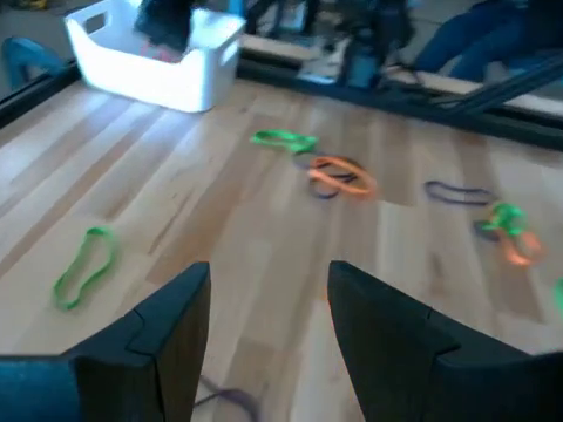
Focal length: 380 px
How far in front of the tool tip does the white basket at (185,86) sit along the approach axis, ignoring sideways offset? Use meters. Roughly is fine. 0.37 meters
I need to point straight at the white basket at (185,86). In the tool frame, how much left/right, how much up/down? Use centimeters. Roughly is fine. 7 centimeters to the left, 4 centimeters up
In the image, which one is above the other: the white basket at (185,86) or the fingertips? the white basket at (185,86)
